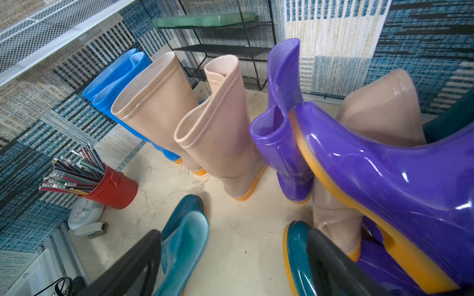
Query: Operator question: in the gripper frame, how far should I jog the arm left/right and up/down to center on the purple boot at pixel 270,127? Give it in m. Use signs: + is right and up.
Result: [0.037, 0.025]
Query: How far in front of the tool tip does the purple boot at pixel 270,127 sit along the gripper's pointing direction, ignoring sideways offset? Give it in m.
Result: 0.104
